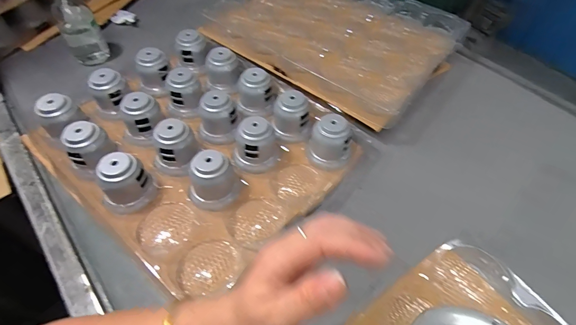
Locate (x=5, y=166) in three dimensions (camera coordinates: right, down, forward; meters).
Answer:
(-0.529, 0.008, 0.601)

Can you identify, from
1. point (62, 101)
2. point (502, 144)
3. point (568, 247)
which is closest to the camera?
point (62, 101)

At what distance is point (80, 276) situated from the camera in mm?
495

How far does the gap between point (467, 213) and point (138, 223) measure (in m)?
0.713

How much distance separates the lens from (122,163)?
52.0 centimetres

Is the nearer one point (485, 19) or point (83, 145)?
point (83, 145)

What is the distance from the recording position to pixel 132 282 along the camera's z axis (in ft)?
1.635

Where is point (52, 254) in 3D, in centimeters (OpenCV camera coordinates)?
(-37.6, 14.7, 51.4)

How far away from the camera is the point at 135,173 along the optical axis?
0.524 m

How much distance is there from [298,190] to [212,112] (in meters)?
0.228

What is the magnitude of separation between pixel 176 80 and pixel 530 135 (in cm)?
79.4

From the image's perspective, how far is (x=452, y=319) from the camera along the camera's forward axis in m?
0.195

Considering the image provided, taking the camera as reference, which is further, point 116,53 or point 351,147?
point 116,53

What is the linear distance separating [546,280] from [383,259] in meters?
0.698

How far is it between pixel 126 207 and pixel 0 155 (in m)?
0.297

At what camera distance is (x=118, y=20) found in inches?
35.94

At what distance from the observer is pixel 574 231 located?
66.3cm

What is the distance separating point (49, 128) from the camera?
0.614m

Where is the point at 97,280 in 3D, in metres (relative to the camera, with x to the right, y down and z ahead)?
(-0.298, 0.184, 0.503)

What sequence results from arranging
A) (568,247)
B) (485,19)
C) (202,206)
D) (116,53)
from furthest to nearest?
(485,19) > (116,53) > (568,247) > (202,206)

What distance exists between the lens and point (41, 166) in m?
0.631

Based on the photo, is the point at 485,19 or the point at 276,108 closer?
the point at 276,108

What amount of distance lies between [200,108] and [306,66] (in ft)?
0.844
